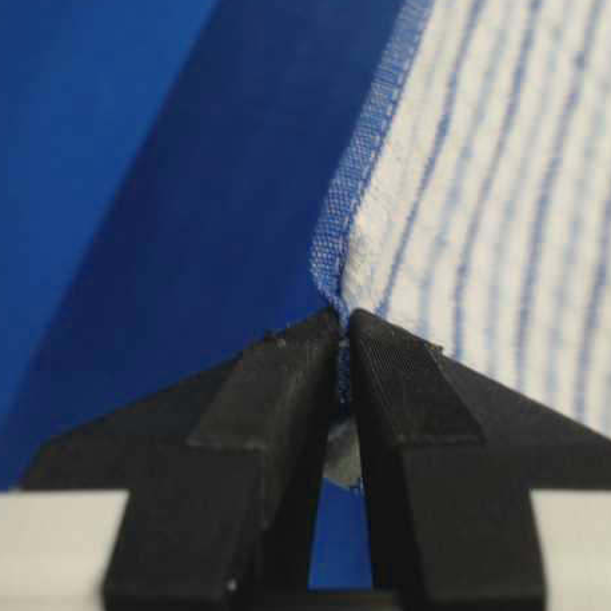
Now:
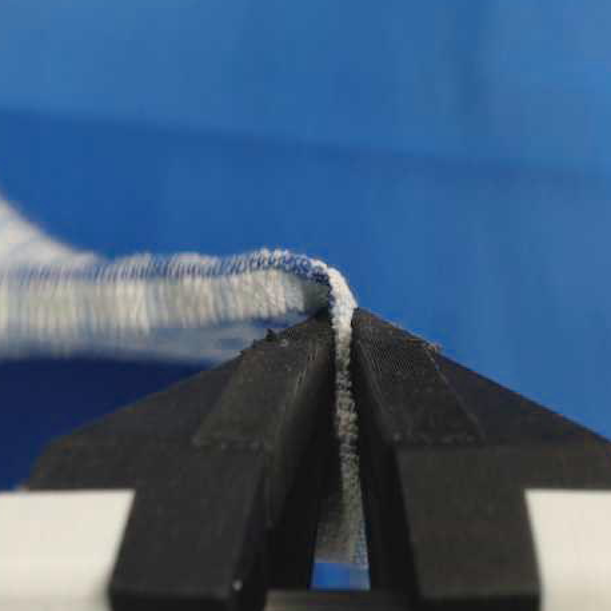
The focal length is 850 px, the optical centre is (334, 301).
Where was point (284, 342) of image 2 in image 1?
on the gripper
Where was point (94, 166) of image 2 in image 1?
out of view
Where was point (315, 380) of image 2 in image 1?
on the gripper
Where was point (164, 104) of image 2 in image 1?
out of view
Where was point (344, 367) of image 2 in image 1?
moved
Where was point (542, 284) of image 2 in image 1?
out of view
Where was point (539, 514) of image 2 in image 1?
on the gripper
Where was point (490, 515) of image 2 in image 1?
on the gripper
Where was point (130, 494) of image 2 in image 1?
on the gripper
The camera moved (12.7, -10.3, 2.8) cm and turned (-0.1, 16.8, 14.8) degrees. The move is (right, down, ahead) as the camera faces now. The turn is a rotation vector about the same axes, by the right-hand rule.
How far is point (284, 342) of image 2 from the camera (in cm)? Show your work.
Match in image 1: it moves with the camera, so can't triangulate
Depth: about 13.8 cm
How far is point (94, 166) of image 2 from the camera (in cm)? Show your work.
Match in image 1: out of view, so can't triangulate
Depth: about 32.2 cm
